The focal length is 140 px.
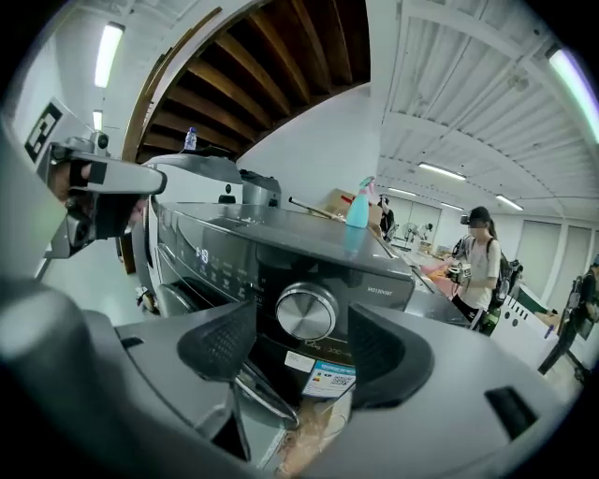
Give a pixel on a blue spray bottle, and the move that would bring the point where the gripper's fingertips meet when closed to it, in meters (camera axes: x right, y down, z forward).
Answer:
(357,207), offset (0.221, -0.158, 0.390)

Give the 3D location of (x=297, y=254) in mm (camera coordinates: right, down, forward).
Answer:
(-3, 19, 144)

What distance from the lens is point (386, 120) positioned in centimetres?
166.5

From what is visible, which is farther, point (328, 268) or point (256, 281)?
point (256, 281)

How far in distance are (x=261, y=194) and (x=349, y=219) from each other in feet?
3.027

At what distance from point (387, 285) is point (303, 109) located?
195.0cm

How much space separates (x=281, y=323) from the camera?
0.139m

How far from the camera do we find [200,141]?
1.243 metres

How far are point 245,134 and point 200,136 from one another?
528mm

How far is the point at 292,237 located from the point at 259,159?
1868 mm

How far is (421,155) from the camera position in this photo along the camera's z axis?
7.735 feet

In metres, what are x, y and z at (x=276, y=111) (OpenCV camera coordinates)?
(-0.274, -1.449, 1.336)

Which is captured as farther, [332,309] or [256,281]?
[256,281]

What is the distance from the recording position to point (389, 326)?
5.4cm

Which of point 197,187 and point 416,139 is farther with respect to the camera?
point 416,139

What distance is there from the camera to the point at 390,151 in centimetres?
274.9

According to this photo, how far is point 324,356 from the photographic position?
0.479 feet

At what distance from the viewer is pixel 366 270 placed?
127mm

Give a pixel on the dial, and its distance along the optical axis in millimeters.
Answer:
(306, 311), 130 millimeters
